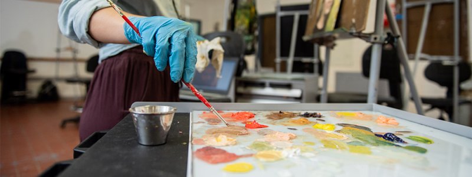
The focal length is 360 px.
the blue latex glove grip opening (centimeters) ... 9.3
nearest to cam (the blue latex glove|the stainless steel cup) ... stainless steel cup
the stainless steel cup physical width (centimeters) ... 6.5
